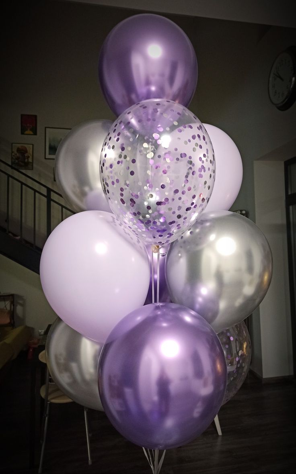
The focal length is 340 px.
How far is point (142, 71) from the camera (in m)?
0.894
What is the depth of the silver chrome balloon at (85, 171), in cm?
103.1
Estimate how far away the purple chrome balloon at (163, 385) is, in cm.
72.1
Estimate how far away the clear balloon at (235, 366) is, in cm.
106.3
